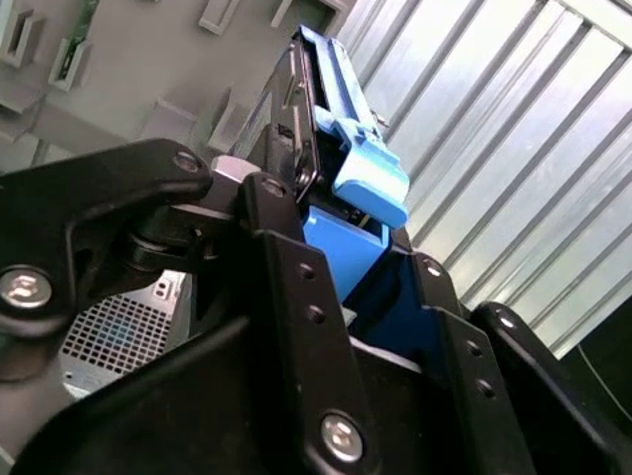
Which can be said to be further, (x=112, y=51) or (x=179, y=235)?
(x=112, y=51)

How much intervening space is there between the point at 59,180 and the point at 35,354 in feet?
0.108

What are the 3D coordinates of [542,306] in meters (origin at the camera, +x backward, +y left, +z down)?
(-0.525, -0.217, 0.066)

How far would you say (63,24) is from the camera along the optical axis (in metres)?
0.353

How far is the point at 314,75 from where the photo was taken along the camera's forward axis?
19.2 cm

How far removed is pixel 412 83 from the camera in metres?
0.400

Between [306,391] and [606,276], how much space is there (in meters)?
0.517

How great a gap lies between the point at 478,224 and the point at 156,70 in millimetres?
297

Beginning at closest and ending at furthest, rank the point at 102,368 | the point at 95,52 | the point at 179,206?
the point at 179,206 → the point at 102,368 → the point at 95,52

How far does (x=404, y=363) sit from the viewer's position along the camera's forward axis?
9.7cm

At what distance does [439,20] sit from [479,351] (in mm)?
333

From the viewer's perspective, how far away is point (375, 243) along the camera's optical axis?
0.129 metres

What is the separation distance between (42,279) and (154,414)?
0.94 inches

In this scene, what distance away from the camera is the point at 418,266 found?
0.126m

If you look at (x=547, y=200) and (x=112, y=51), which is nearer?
(x=112, y=51)

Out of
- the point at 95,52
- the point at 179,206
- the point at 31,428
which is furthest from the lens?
the point at 95,52

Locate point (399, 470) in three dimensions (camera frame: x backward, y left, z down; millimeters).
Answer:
(-75, -11, 32)

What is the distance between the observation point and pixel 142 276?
0.105m

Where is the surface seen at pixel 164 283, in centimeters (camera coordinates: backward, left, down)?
(-44.8, 13.0, 3.9)

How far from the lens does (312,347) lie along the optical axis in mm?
77

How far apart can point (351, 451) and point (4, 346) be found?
0.044 metres

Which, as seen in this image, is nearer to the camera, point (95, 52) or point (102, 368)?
point (102, 368)

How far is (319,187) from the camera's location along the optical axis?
0.134 meters
